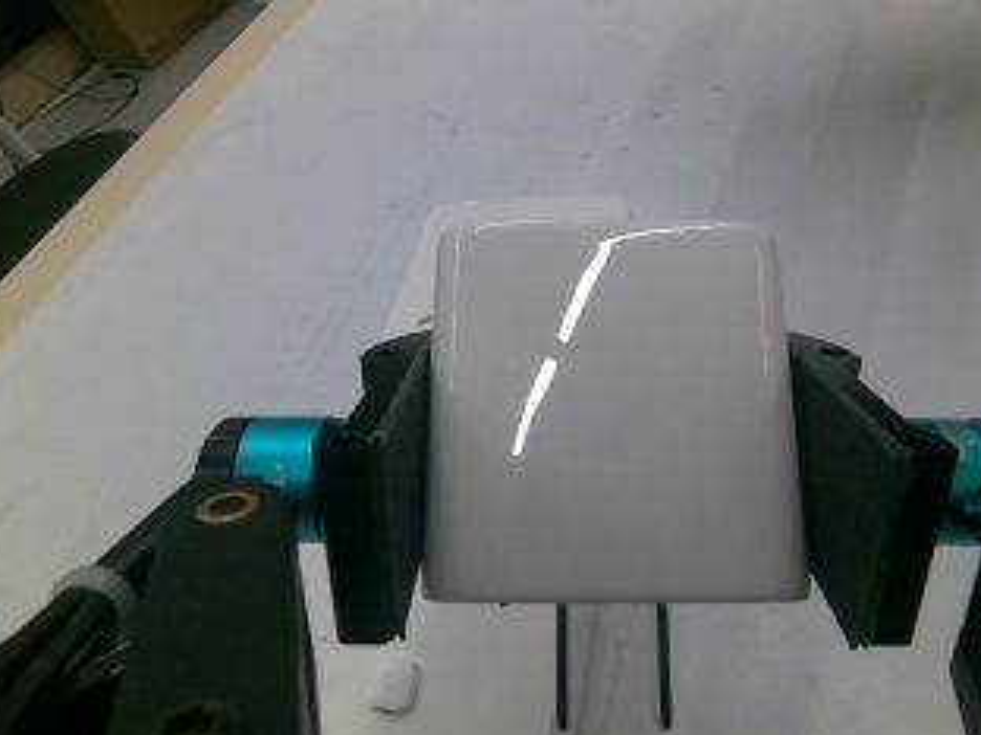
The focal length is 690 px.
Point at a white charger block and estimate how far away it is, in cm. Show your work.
Position in the image: (617, 475)
Edges: (616, 224), (616, 601)
Size in the image = 601 - 224 = 377 px
Physical size ≈ 5.2 cm
Distance from the camera = focal length * physical size / size in the image = 690 * 5.2 / 377 = 9.5 cm
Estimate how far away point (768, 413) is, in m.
0.09
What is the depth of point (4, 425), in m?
0.33
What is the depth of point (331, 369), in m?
0.29
